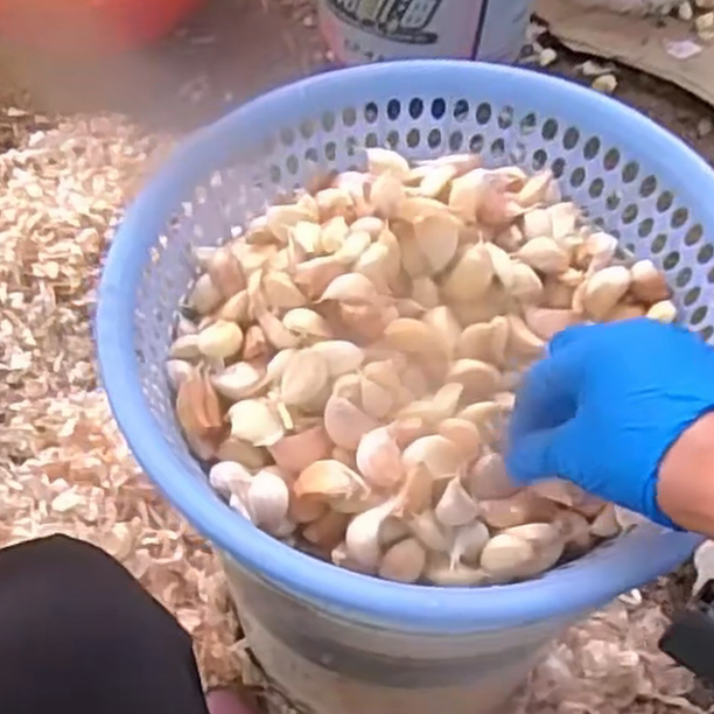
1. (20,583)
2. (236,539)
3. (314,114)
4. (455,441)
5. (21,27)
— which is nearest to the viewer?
(20,583)

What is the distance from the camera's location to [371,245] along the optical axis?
0.507 m

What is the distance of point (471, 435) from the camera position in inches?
18.76

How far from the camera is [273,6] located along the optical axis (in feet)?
4.588

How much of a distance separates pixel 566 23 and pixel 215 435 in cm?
107.6

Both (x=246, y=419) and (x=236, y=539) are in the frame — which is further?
(x=246, y=419)

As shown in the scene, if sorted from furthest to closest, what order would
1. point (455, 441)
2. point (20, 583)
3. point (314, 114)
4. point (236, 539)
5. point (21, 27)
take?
point (21, 27) → point (314, 114) → point (455, 441) → point (236, 539) → point (20, 583)

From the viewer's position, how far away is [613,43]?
1.351 m

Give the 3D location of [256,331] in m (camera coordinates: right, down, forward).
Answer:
(-0.058, -0.013, 0.504)

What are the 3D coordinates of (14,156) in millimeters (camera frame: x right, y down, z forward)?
(-450, -260, 1159)

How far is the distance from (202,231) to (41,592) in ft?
0.949

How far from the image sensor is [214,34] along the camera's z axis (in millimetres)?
1346

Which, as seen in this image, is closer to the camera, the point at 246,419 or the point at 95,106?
the point at 246,419

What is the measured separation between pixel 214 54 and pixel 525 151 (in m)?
0.849

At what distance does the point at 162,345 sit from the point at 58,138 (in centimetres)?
78.8

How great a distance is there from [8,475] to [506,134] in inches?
22.64

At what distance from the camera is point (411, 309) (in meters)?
0.519

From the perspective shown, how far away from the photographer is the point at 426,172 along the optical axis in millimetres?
564

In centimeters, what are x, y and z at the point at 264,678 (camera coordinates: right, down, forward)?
(-7.9, 27.4, 72.5)

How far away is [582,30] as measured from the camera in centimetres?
136.5

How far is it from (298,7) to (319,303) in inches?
40.30

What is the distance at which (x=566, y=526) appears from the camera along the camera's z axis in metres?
0.462

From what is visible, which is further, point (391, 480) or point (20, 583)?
point (391, 480)
